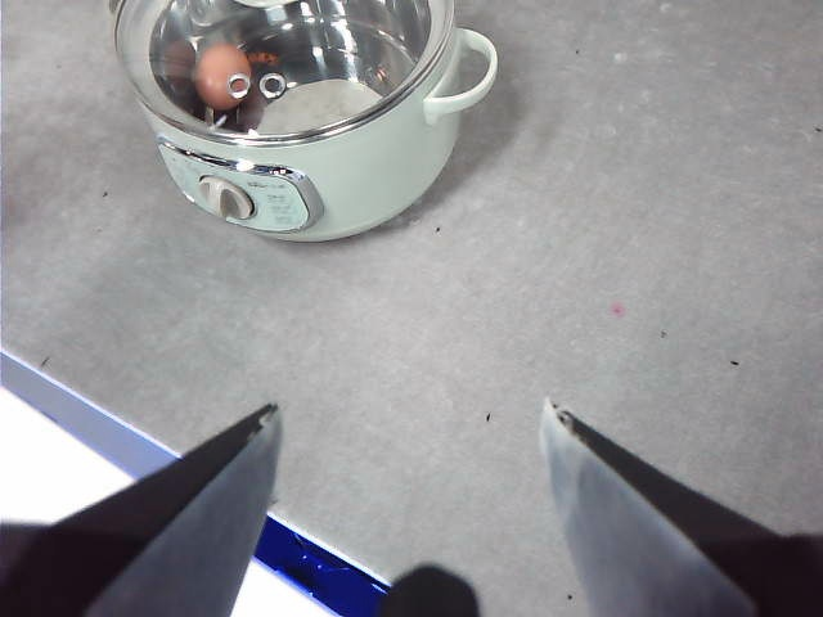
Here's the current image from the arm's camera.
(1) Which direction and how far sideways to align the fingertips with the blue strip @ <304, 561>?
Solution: left by 7.7cm
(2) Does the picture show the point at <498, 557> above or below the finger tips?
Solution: below
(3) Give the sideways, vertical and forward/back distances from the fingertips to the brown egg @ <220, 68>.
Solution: left by 15.6cm, up by 8.1cm, forward by 37.7cm
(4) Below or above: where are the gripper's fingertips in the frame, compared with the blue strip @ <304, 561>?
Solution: above
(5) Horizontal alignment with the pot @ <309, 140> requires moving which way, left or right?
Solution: left
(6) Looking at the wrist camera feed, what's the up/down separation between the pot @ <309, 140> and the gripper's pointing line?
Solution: up by 3.7cm
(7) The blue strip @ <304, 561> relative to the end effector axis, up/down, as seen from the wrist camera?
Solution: down by 22.5cm
